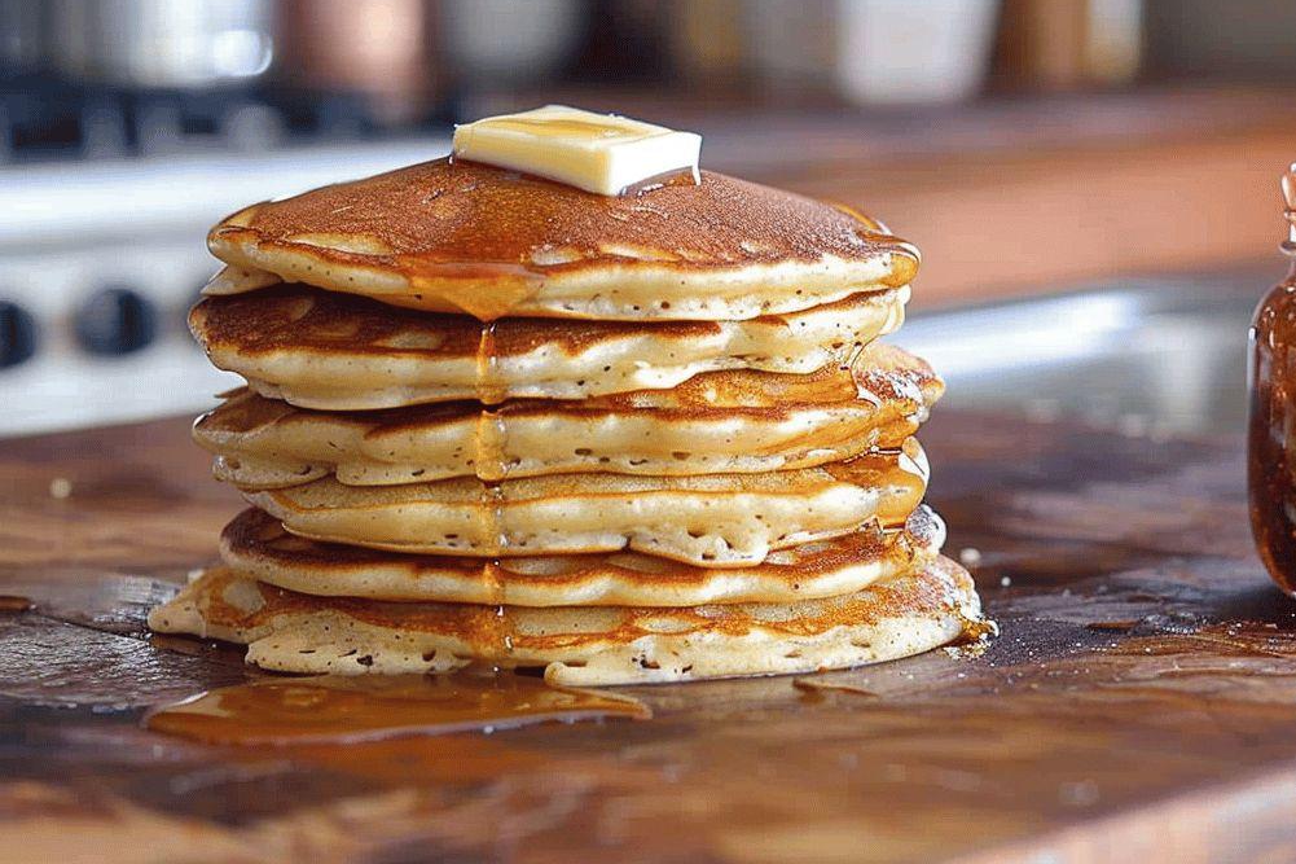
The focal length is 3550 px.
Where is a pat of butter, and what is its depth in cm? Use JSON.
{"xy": [578, 148], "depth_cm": 68.2}
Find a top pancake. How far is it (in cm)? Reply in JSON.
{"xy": [562, 249], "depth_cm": 65.7}
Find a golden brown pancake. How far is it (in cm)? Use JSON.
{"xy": [581, 634], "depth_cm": 65.7}
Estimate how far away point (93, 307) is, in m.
1.28
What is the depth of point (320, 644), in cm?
66.5
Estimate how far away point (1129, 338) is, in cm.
122.6
